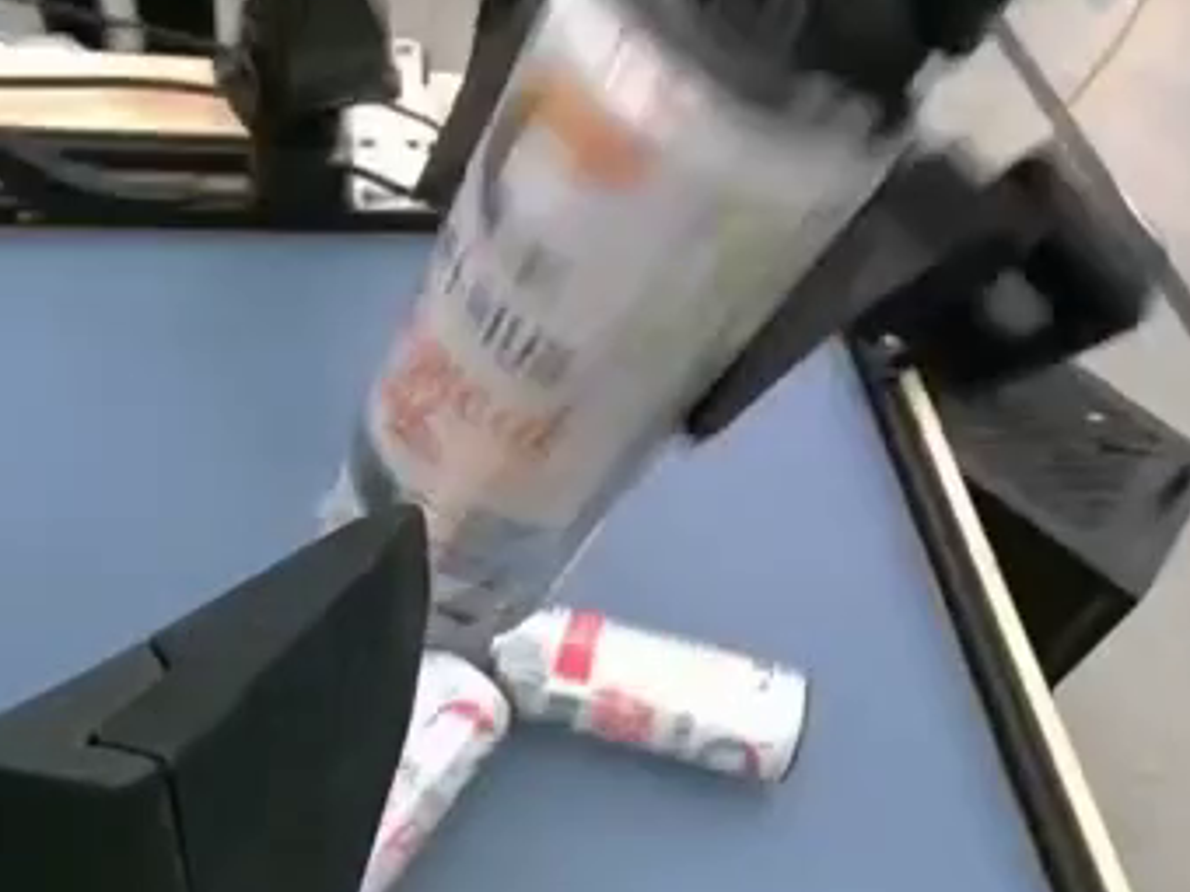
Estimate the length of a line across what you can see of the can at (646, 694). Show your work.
Actual size ≈ 5.6 cm
Endpoints: (632, 748), (664, 633)
Apparent size = √((664 - 632)² + (748 - 633)²) = 119 px
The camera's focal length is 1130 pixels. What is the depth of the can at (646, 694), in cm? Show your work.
Depth = focal length · actual size / apparent size = 1130 · 5.6 / 119 = 53.2 cm
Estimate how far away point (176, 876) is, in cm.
6.2
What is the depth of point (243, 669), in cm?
7.0
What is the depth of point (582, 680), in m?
0.538
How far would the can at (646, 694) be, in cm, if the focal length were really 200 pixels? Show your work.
Depth = focal length · actual size / apparent size = 200 · 5.6 / 119 = 9.4 cm
